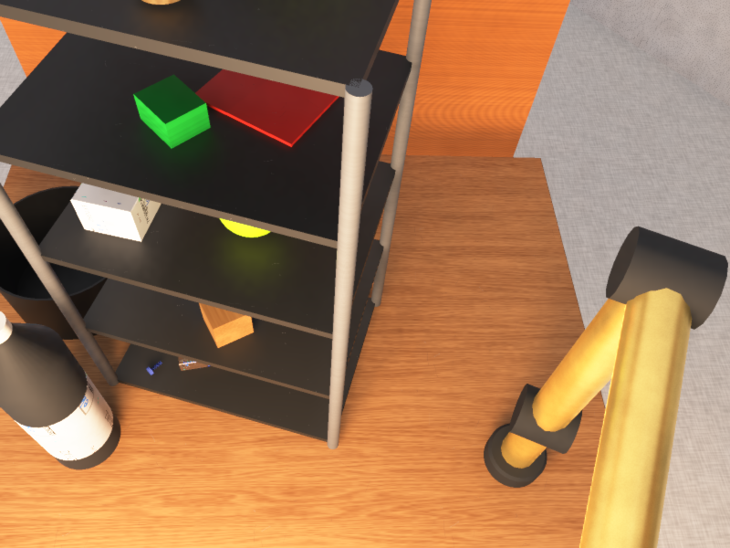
Going straight from point [16, 247] to the block at [172, 110] covers 580 millimetres.
From the viewpoint of this photo, point [693, 57] is 2491 millimetres away.
Looking at the block at [172, 110] and point [94, 239], the camera sits closer to the block at [172, 110].
Point [44, 199] and point [311, 99] differ in depth, and the closer of them is point [311, 99].
Of point [651, 426] and point [16, 247], the one in front from the camera's view is point [651, 426].
